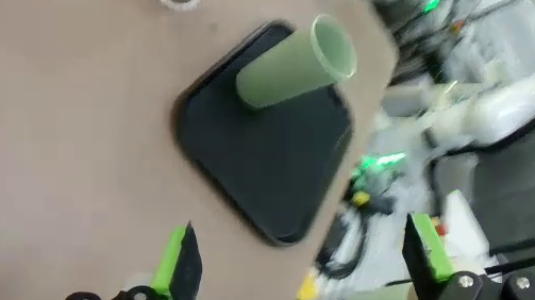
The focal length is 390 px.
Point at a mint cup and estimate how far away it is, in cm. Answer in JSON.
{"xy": [316, 59], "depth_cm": 45.3}
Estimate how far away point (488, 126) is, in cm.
81.1
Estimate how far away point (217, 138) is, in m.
0.488
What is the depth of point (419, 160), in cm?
100.6
